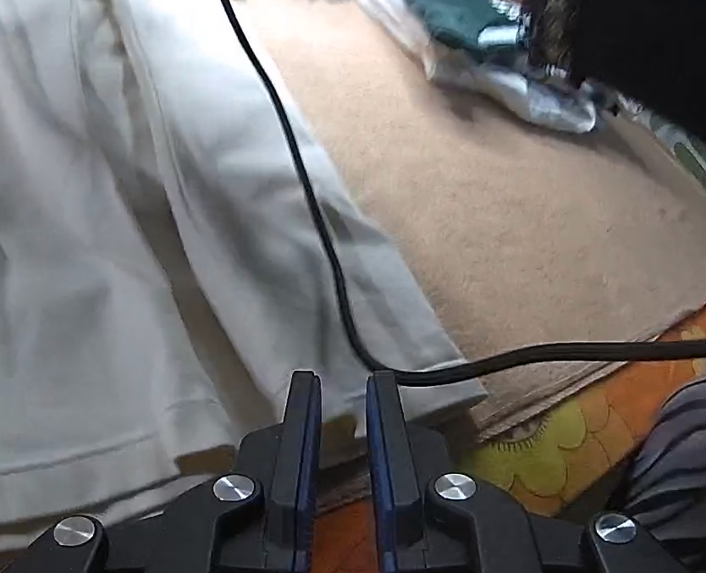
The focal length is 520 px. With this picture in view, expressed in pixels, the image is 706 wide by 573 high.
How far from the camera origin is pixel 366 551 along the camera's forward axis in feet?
0.485

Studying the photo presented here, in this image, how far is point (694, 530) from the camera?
0.163 metres

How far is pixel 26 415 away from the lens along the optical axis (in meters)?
0.118

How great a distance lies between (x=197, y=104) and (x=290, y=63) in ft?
0.409

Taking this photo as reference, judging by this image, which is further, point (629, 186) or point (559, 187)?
point (629, 186)

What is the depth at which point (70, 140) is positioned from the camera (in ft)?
0.618

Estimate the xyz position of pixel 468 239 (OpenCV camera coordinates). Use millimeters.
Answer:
(62, -25, 275)

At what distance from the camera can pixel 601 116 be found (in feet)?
1.634

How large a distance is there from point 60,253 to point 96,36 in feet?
0.562

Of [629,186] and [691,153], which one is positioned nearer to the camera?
[629,186]

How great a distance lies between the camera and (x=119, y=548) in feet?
0.213

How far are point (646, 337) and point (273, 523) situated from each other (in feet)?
0.934

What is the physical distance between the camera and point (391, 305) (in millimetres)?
203

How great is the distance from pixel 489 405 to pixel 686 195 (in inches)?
18.28

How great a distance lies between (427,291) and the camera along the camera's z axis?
235 mm

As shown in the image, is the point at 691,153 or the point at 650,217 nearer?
the point at 650,217

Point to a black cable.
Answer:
(303, 166)

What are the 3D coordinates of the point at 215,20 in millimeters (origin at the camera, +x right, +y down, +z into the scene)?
(-92, -176, 308)
